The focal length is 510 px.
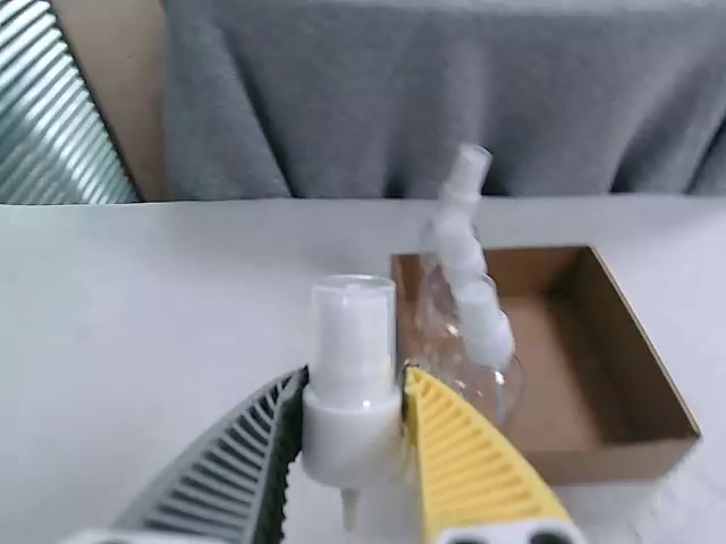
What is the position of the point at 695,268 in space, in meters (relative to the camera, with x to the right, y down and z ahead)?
(0.286, -0.002, 0.432)

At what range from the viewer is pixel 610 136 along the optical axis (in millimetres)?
483

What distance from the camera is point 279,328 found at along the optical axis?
1.357 feet

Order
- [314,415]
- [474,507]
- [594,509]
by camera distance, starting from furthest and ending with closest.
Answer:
[594,509] > [314,415] > [474,507]

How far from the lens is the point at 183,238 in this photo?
475 mm

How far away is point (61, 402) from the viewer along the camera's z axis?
367mm

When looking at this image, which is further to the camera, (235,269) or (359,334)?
(235,269)

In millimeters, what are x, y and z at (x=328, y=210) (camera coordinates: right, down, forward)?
(-27, -59, 502)

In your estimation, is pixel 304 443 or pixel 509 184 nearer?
pixel 304 443

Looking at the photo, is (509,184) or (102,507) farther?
(509,184)

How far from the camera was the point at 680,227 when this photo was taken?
46.4cm

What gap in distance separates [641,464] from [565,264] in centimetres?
15.3

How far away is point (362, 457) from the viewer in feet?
0.376

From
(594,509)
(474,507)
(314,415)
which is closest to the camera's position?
(474,507)

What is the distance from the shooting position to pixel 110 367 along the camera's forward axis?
38.8 cm

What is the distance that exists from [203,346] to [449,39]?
30.9cm

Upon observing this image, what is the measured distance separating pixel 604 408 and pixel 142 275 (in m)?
0.376

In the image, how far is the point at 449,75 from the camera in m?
0.431

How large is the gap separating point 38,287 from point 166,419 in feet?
0.566

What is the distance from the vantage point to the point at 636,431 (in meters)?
0.334

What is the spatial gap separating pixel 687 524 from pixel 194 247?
1.371 ft

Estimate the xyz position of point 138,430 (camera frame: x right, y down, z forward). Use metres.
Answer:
(-0.151, 0.111, 0.359)

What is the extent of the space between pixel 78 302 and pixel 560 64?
448 mm
